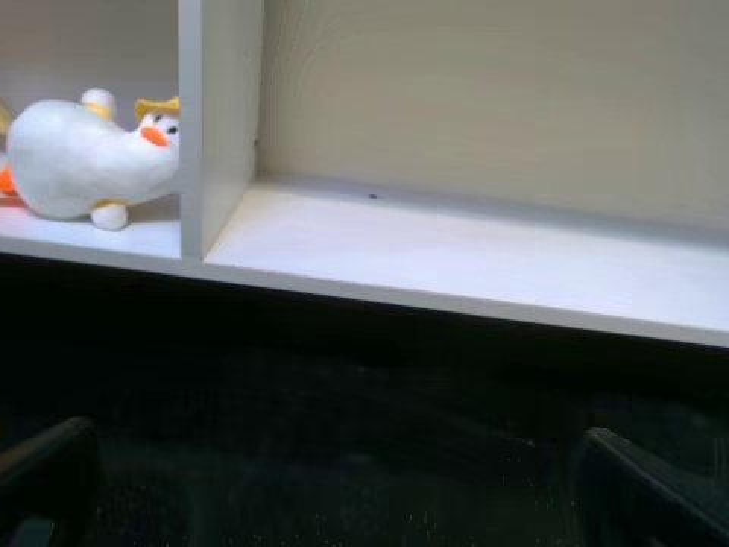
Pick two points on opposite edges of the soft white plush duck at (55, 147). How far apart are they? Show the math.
True size ≈ 7.3 cm
Opposite edges: (48, 216), (60, 101)
Size in the image = √((60 − 48)² + (216 − 101)²) = 116 px
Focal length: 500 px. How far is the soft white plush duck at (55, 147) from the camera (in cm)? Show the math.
Depth = focal length × true size ÷ size in the image = 500 × 7.3 ÷ 116 = 31.5 cm
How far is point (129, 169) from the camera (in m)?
0.311
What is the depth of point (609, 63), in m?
0.430
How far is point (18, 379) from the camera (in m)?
0.322
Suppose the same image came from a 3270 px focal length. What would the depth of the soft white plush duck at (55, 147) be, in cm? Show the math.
Depth = focal length × true size ÷ size in the image = 3270 × 7.3 ÷ 116 = 205.8 cm
